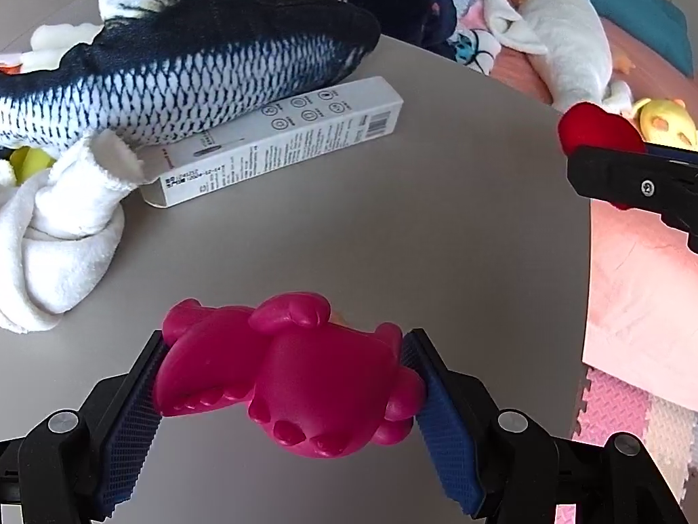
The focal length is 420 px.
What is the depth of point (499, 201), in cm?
22.3
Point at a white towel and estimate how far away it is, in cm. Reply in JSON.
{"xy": [30, 248], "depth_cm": 14.0}
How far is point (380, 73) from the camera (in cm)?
27.8
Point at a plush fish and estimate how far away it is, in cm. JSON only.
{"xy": [177, 61], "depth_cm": 15.2}
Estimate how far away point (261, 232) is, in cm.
20.2
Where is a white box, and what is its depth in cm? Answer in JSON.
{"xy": [286, 131], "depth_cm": 20.1}
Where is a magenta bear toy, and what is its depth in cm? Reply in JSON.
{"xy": [328, 388], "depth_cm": 8.7}
